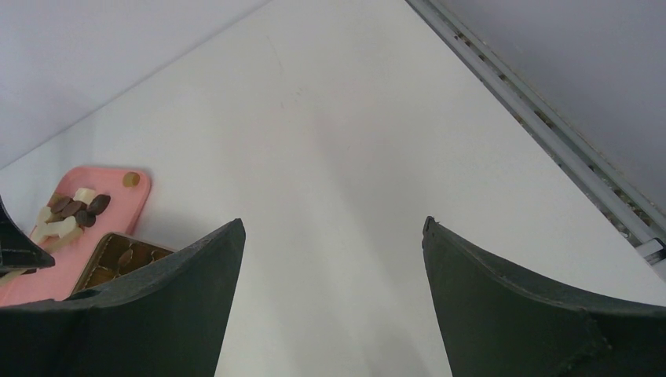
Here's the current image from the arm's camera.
Q1. Give me the depth of point (123, 338). Measure in cm. Number only.
A1. 6.4

Q2. Need depth of point (418, 127) from the camera. Measure in cm. Number only.
A2. 42.6

Q3. Who's closer to the camera, point (39, 287) or point (239, 290)?
A3. point (239, 290)

Q4. Point (32, 289) and point (611, 203): which is further from the camera?
A4. point (32, 289)

Q5. Range to point (425, 78), in cm? Number only.
A5. 45.3

